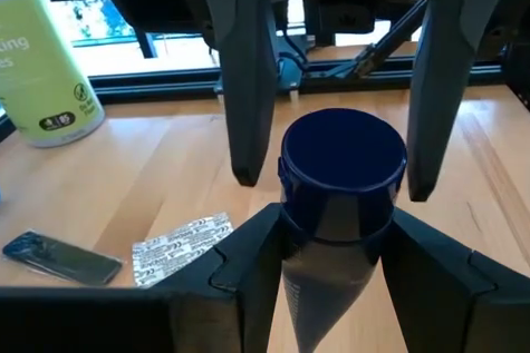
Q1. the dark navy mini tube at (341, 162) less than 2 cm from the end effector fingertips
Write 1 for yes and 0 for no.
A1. 0

